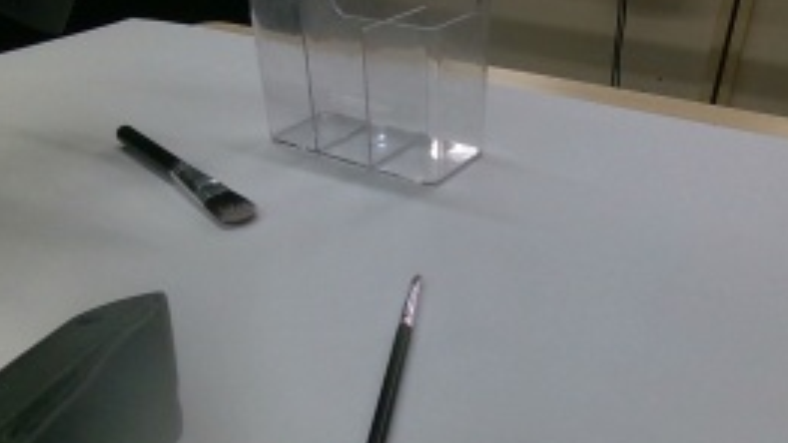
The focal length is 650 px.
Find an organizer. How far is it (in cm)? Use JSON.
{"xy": [370, 28], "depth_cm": 32.3}
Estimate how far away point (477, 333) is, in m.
0.253
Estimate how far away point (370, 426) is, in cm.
21.1
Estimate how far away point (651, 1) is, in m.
1.418
